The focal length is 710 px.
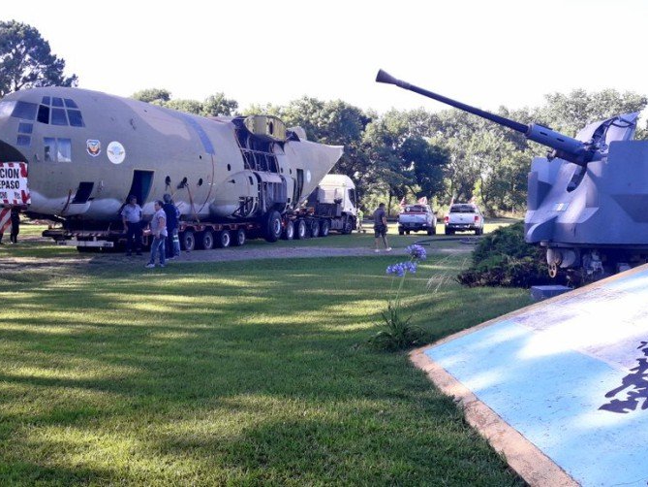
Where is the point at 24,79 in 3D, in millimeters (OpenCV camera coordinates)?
(-21914, -12021, 51523)

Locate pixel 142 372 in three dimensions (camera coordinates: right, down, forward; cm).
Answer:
(-171, 121, 666)

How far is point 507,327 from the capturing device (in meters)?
6.77

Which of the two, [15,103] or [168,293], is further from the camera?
[15,103]

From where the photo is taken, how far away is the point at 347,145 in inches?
2490

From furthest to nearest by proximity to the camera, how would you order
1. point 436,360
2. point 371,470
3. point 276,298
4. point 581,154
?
point 276,298 → point 581,154 → point 436,360 → point 371,470

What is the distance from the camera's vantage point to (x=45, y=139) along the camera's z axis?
61.9ft

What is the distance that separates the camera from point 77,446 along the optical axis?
4.57 metres

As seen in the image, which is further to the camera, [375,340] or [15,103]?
[15,103]

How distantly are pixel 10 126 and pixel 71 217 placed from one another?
3.85 m

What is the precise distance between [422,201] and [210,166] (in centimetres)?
2304

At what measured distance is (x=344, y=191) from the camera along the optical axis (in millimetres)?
40447

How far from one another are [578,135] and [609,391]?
8127 millimetres

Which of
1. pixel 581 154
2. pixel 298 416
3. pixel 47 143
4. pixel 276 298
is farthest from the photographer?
pixel 47 143

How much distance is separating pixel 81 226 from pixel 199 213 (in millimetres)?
4452

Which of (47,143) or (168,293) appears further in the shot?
(47,143)

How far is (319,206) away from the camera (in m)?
38.0

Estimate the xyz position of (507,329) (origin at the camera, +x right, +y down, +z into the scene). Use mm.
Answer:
(1732, 811, 6693)

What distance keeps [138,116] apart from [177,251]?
4400 millimetres

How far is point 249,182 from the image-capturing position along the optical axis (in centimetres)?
2776

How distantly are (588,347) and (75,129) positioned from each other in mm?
17293

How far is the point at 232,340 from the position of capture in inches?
329

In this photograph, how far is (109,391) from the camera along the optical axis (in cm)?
597
